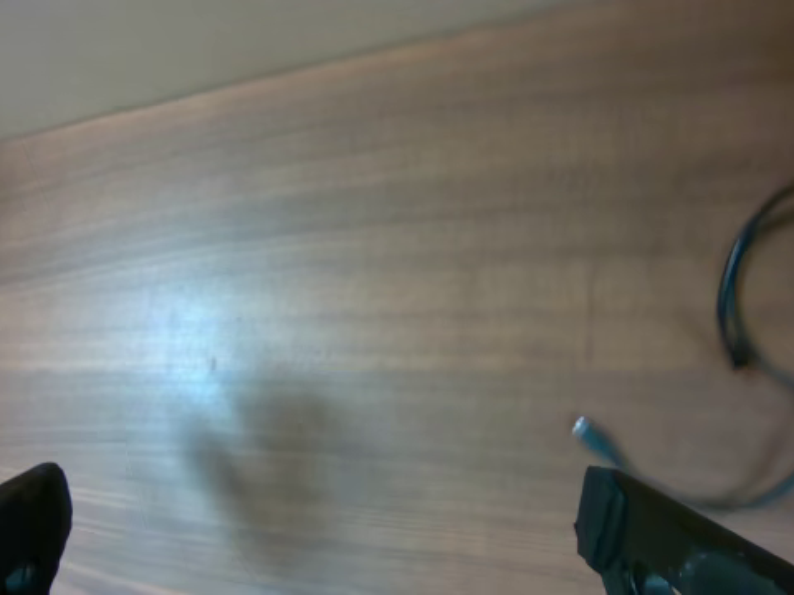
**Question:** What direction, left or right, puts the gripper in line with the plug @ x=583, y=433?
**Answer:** My answer: right.

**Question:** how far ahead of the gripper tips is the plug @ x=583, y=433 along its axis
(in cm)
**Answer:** Around 28.1 centimeters forward.

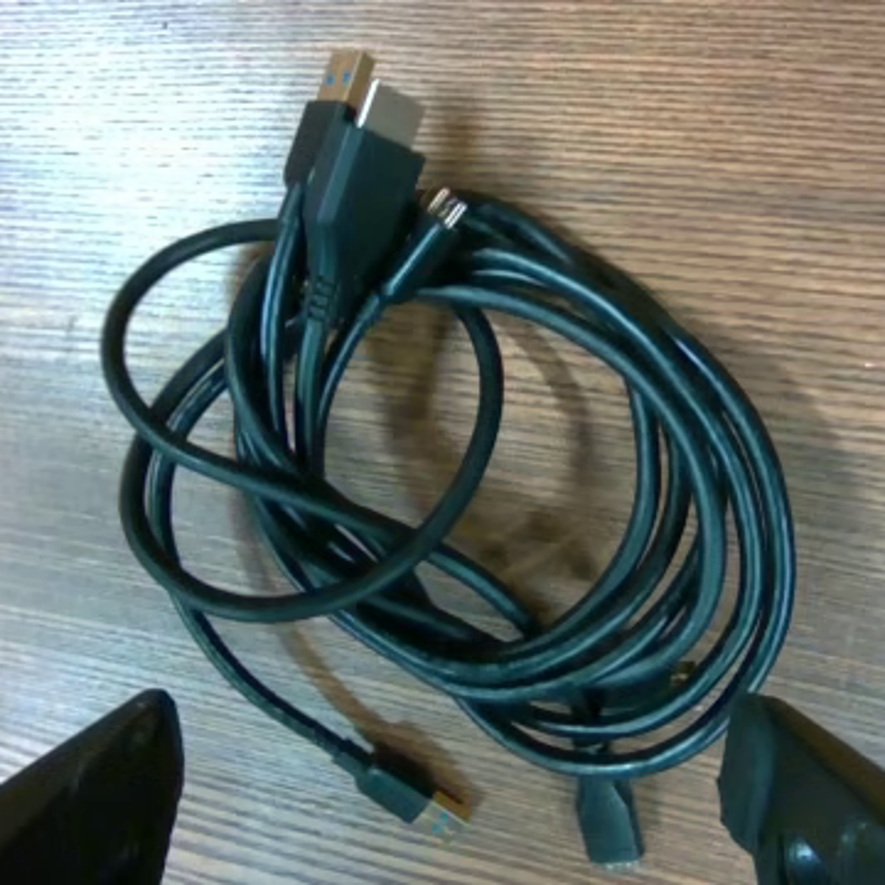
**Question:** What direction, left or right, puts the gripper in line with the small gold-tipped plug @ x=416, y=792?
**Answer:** My answer: left.

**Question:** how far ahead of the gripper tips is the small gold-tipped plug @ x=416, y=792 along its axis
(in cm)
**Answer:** Around 8.6 centimeters forward.

